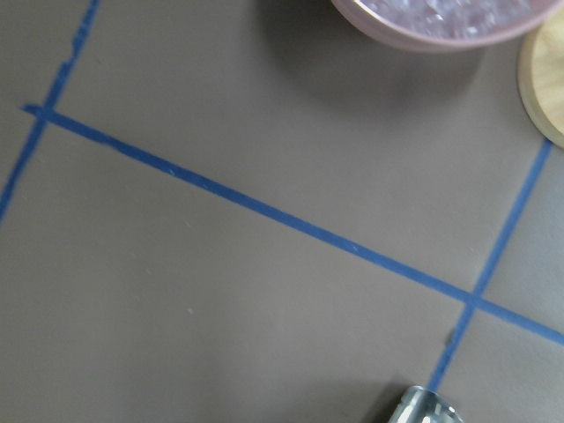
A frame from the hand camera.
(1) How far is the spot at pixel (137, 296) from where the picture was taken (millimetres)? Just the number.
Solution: 344
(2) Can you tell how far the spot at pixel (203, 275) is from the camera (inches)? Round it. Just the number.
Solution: 14
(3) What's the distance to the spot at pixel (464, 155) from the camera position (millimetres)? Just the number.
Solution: 358
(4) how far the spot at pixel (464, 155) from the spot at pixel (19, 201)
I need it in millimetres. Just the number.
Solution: 378
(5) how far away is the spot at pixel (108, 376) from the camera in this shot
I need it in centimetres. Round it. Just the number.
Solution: 34
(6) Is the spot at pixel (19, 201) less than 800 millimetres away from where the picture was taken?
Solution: yes
